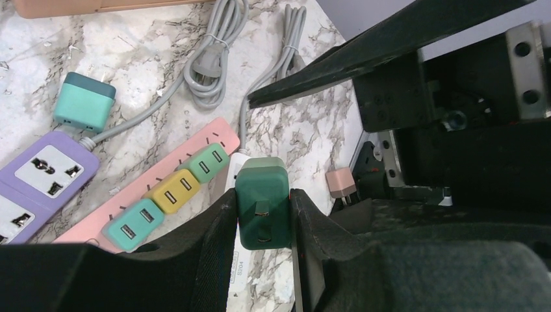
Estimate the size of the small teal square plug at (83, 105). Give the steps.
Real size ≈ 4.8 cm
Opposite edges: (76, 127), (92, 79)
Size in the image = sqrt((92 - 76)^2 + (127 - 79)^2) = 51 px
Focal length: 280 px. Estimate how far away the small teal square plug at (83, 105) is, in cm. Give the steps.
Distance from the camera = focal length * real size / size in the image = 280 * 4.8 / 51 = 26.4 cm
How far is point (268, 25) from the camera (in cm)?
45.6
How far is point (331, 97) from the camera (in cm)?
52.2
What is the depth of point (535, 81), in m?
0.12
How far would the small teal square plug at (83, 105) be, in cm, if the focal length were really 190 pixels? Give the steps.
Distance from the camera = focal length * real size / size in the image = 190 * 4.8 / 51 = 17.9 cm
